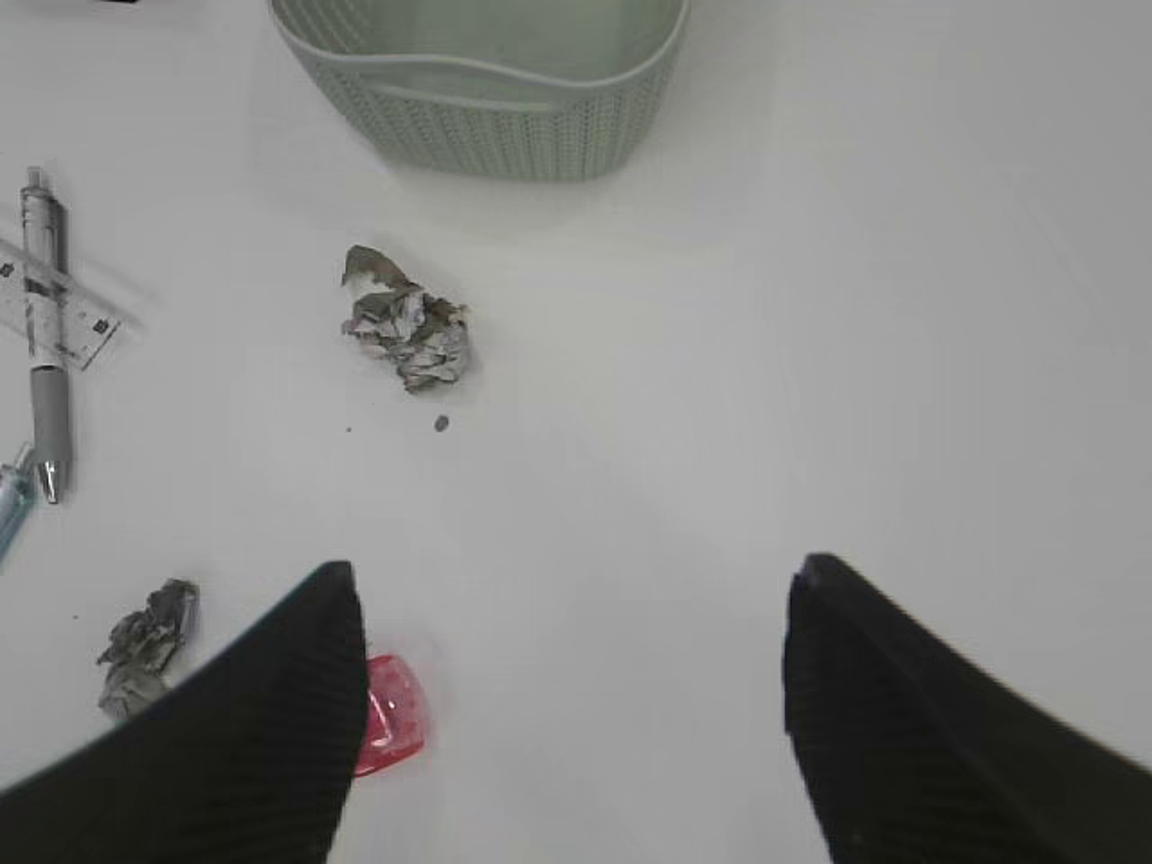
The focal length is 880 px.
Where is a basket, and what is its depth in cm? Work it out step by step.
Pixel: (494, 89)
Opposite edges: (323, 90), (663, 90)
Size in the image = 663 - 323 = 340 px
Actual size ~ 12.5 cm
Distance from the camera = focal length * actual size / size in the image = 880 * 12.5 / 340 = 32.4 cm
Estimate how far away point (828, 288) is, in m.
0.371
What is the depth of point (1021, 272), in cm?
37.1
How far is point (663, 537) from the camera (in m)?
0.346
